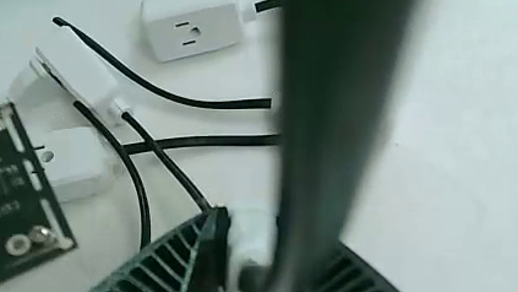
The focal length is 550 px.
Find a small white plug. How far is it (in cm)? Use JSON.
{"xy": [244, 255], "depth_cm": 11.9}
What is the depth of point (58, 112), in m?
0.282
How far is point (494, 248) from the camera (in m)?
0.226
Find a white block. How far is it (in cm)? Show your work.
Pixel: (72, 152)
Opposite edges: (64, 129), (93, 194)
Size in the image = sqrt((93 - 64)**2 + (194 - 129)**2) = 71 px
Actual size ~ 3.2 cm
Distance = focal length * actual size / size in the image = 550 * 3.2 / 71 = 24.8 cm
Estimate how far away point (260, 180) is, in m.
0.252
